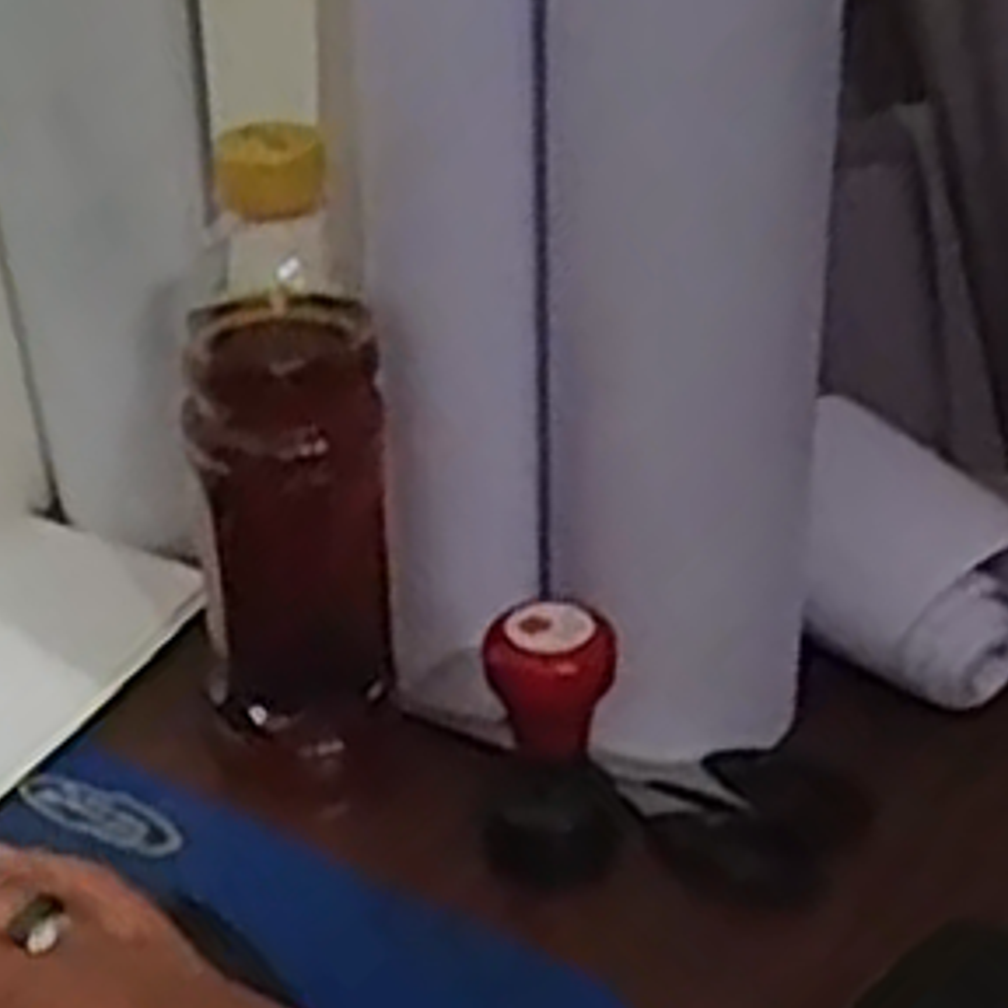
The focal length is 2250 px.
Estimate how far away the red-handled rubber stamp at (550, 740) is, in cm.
60.6
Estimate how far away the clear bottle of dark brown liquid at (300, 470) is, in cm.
63.9
